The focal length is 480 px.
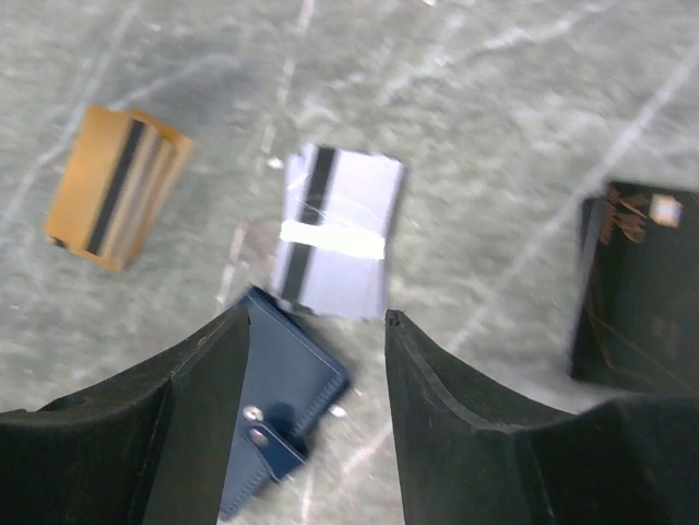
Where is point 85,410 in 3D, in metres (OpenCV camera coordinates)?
(-0.039, 0.022, 0.069)

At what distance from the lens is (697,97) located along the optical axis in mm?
225

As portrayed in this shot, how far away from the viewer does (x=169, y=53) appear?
0.966 ft

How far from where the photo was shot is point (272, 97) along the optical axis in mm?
276

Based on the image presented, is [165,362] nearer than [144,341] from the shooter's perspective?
Yes

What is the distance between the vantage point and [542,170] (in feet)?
0.784

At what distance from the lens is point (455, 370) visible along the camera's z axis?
9.4cm

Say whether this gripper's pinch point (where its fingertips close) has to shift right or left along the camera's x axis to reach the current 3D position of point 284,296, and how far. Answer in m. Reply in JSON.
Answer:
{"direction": "left", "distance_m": 0.024}

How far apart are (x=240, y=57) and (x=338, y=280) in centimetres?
14.9

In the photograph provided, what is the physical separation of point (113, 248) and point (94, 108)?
0.089 metres

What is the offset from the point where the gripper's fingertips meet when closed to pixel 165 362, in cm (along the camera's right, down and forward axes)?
(-2.6, 0.3, -5.3)

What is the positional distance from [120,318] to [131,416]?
0.829 ft

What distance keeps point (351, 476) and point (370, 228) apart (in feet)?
0.432

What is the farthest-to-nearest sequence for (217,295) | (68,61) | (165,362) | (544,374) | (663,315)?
1. (68,61)
2. (217,295)
3. (544,374)
4. (663,315)
5. (165,362)

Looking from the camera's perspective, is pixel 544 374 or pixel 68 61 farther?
pixel 68 61

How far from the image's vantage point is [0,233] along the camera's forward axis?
0.318 m

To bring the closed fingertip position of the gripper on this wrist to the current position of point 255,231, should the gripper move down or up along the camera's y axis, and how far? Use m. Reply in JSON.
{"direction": "up", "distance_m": 0.036}

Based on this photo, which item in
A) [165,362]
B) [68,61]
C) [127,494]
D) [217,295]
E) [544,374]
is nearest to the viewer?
[127,494]

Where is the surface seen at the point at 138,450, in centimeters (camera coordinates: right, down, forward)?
(-3.0, 2.6, 6.5)

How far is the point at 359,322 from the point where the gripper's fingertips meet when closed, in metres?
0.109

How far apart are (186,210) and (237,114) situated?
6.6cm

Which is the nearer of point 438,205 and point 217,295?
point 438,205

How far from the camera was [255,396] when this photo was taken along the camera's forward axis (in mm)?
249

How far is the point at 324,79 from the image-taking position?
10.60 inches

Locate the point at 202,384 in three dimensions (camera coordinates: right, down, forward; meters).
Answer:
(-0.030, 0.025, 0.096)

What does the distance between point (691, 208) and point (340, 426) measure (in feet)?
0.643

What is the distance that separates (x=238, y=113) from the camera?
0.920ft
